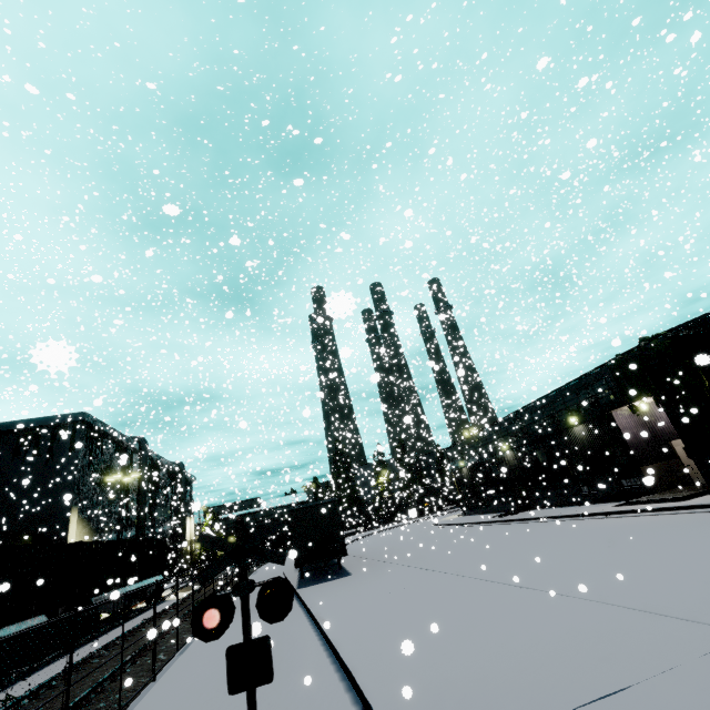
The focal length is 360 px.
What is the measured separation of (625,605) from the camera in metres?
6.65

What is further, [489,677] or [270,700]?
[270,700]

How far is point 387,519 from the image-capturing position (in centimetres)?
6894

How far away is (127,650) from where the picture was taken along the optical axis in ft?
41.1

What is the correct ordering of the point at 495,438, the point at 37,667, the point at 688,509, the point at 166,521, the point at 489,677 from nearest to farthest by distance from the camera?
the point at 489,677
the point at 37,667
the point at 688,509
the point at 495,438
the point at 166,521

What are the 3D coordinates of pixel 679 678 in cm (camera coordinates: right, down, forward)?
(392, 390, 429)

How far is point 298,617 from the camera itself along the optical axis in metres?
13.6

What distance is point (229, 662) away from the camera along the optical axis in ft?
12.7

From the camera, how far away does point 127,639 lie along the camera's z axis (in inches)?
566

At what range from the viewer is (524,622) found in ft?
23.0

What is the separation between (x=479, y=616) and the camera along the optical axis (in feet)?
26.0

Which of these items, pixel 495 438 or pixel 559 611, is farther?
pixel 495 438

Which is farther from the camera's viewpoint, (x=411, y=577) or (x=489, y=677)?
(x=411, y=577)

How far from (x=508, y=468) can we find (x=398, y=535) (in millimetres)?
14956

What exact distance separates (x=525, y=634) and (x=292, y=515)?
14.0 metres

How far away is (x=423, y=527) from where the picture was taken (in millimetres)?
42906

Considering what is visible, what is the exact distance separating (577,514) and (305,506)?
16124 mm

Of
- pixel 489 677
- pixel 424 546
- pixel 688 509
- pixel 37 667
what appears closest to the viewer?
pixel 489 677

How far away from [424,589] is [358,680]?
19.9 ft

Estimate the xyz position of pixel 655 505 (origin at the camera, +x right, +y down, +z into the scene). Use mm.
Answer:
(15044, 7536, 17797)

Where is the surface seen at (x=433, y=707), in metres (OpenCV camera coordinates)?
(1.07, 4.80, 4.84)

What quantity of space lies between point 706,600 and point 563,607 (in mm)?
2538

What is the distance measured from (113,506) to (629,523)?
43.0 m
